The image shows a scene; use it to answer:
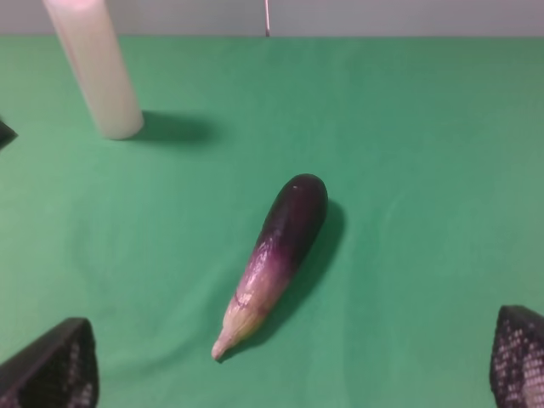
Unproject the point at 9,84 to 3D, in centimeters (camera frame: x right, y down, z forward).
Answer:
(-30.8, -14.0, 61.0)

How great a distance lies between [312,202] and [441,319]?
14.0 cm

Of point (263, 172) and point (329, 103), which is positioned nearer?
point (263, 172)

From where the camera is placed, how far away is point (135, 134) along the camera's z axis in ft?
1.831

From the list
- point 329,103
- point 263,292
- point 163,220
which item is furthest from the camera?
point 329,103

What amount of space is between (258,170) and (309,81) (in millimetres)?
165

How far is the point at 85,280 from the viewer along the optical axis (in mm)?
434

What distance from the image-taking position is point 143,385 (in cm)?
37.6

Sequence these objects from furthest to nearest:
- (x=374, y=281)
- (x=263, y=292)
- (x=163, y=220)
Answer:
(x=163, y=220) > (x=374, y=281) > (x=263, y=292)

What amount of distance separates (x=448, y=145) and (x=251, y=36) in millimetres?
305

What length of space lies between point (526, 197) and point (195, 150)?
330 mm

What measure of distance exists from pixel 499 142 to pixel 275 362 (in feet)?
1.129

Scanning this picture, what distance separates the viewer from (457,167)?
0.528 meters

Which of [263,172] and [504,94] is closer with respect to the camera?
[263,172]

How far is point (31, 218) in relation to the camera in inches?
18.61

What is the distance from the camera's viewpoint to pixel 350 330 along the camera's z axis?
0.406 m

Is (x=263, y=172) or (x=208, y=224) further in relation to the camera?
(x=263, y=172)

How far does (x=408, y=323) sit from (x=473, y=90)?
33.4cm

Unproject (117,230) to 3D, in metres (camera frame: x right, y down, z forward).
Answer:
(-0.141, 0.023, 0.469)

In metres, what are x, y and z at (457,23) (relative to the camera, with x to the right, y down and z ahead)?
(0.238, -0.235, 0.677)

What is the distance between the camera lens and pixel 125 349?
39.4 centimetres

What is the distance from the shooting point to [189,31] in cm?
68.7

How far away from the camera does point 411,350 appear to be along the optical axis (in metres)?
0.395
